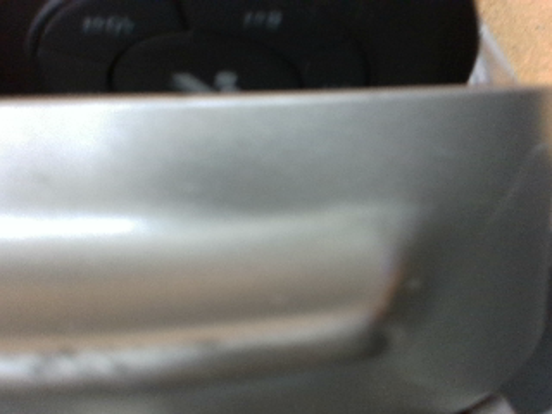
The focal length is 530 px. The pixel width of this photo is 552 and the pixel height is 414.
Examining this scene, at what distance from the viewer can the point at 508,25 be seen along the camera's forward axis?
0.444m

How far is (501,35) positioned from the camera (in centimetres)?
45.0

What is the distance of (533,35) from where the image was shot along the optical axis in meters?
0.449
